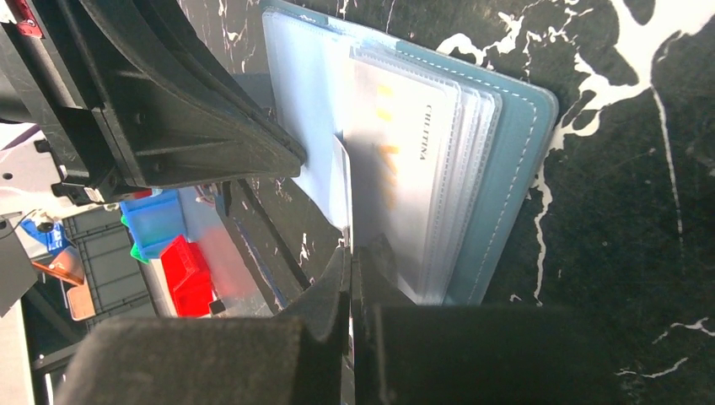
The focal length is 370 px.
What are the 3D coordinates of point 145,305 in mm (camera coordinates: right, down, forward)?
(-1363, 632, 2324)

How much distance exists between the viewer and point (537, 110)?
0.296ft

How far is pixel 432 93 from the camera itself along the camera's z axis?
10.9 cm

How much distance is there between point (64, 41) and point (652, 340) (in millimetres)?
203

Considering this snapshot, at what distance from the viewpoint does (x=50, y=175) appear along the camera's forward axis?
35.9 centimetres

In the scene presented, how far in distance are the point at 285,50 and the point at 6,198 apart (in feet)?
1.130

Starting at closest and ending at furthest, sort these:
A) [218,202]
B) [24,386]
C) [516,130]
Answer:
[516,130] < [218,202] < [24,386]

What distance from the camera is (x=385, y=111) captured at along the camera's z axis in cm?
12.8

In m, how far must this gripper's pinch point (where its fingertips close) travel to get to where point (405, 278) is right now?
0.024

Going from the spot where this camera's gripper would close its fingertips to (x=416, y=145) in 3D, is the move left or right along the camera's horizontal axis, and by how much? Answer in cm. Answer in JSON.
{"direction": "right", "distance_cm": 2.1}

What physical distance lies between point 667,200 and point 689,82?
0.080 feet

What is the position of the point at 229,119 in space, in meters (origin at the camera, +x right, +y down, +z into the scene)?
(-0.060, -0.041, 0.170)

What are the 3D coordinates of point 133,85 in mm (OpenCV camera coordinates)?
(-97, -52, 157)

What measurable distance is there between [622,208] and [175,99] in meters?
0.171

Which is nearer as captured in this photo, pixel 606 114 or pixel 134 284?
pixel 606 114

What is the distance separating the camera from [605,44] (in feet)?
0.256

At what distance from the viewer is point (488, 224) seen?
0.372 feet

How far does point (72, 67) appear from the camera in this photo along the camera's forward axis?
133 millimetres

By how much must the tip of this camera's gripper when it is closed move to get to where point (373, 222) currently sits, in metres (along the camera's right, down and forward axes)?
(0.008, -0.012, 0.005)

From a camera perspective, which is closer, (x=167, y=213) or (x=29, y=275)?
(x=167, y=213)

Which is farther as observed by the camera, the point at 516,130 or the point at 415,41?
the point at 415,41

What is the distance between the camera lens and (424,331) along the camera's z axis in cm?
3.3

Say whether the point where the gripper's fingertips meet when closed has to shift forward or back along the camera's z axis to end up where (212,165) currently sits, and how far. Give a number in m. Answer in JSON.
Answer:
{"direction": "forward", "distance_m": 0.045}

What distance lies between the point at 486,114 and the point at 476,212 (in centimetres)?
3.1

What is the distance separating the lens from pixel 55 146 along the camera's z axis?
0.155 m

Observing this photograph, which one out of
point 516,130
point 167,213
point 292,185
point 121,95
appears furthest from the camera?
point 167,213
